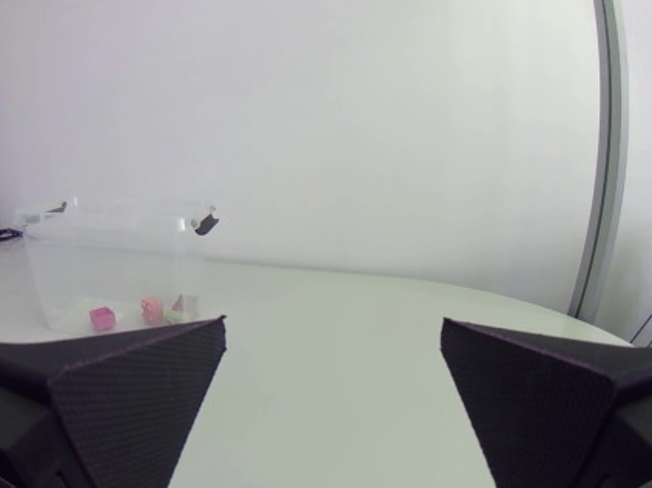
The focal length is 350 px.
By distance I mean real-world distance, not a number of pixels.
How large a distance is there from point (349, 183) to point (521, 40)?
58.5 cm

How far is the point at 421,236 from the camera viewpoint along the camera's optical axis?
2.621 ft

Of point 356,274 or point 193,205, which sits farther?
point 356,274

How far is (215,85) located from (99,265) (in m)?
0.527

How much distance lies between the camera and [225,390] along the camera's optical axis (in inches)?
13.99

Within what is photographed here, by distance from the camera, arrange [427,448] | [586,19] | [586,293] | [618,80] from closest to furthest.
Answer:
[427,448], [618,80], [586,293], [586,19]

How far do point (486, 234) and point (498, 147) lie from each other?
0.217m

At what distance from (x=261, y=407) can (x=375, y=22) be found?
779mm

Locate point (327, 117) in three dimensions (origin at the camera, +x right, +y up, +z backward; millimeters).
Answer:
(2, 278, -739)

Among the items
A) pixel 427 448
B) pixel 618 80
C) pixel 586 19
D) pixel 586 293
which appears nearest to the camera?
pixel 427 448

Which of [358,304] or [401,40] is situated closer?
[358,304]

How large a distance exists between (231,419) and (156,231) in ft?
0.714

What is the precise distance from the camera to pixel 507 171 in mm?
754

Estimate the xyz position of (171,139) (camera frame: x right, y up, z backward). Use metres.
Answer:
(-0.369, 0.248, -0.754)

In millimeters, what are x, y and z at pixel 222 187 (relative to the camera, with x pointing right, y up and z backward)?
(-239, 131, -781)

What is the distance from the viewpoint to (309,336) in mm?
498

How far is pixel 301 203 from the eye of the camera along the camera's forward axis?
0.787 m

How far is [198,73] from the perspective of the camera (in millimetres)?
713

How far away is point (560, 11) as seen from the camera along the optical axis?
2.080ft

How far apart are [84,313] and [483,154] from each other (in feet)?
2.767

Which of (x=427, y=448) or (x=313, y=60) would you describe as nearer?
(x=427, y=448)

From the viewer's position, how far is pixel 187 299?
0.437 meters

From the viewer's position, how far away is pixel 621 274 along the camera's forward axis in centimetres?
82.2
